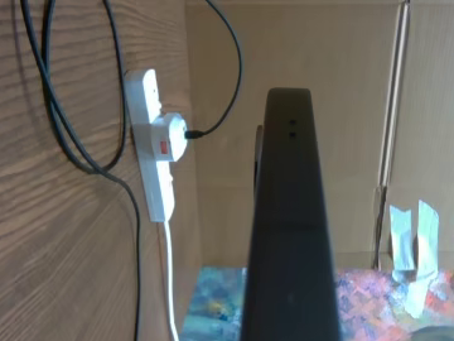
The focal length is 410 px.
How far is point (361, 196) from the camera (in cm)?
99.3
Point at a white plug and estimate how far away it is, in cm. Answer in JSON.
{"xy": [158, 128], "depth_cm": 50.2}
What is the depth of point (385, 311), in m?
1.15
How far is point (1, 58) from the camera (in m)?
0.26
